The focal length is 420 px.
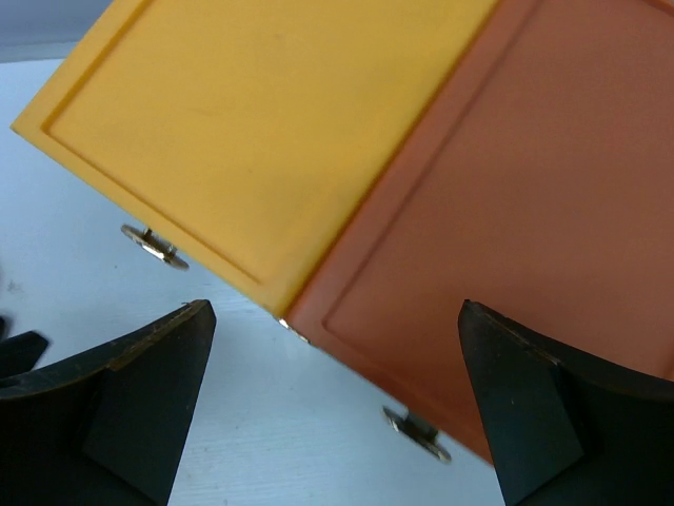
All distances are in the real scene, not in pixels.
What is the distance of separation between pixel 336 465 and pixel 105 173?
32.5 centimetres

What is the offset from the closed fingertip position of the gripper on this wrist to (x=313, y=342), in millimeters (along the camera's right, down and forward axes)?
(-9, 18, 29)

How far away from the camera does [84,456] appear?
2.94 inches

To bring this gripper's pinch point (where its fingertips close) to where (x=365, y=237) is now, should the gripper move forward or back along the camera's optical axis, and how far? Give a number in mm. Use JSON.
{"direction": "forward", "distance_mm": 35}

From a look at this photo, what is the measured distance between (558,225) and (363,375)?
10.8 centimetres

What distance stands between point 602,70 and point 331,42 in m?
0.129

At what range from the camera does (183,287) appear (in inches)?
16.48

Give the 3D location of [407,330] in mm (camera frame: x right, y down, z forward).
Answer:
(32, 34, 179)

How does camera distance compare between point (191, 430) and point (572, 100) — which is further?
point (191, 430)

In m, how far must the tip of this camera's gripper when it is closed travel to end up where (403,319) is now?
0.044

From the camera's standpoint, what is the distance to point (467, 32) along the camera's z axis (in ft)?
0.644

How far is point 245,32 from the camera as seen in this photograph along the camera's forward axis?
0.204 metres

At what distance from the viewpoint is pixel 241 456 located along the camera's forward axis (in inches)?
15.39

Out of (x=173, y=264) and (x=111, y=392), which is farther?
(x=173, y=264)

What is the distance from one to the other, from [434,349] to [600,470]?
0.110m

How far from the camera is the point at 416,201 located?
187mm

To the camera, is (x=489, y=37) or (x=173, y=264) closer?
(x=489, y=37)

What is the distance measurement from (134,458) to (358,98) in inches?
6.55

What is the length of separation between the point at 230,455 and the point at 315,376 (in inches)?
4.30

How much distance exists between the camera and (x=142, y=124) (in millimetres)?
198

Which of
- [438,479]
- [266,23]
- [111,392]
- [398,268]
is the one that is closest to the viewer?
[111,392]

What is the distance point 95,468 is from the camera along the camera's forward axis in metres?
0.078

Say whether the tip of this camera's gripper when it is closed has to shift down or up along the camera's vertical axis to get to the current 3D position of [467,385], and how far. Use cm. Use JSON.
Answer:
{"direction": "down", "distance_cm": 3.6}

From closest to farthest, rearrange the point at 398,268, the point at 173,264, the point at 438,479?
1. the point at 398,268
2. the point at 438,479
3. the point at 173,264

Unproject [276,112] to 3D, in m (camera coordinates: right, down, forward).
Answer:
(-0.027, -0.066, 0.196)

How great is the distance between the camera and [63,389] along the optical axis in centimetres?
7.0

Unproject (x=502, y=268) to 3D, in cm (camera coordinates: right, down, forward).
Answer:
(7.4, 0.7, 18.1)
